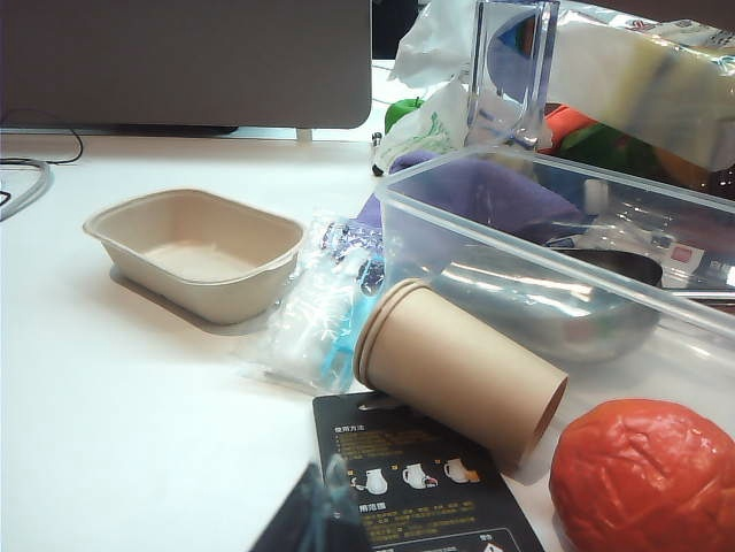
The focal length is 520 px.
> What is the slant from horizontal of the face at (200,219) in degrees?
approximately 77 deg
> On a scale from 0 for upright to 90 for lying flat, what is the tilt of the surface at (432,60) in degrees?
approximately 24 deg
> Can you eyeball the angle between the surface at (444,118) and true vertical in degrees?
approximately 6 deg
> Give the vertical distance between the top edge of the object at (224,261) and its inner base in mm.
approximately 47 millimeters
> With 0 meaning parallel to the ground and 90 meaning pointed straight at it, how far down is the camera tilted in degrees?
approximately 31 deg
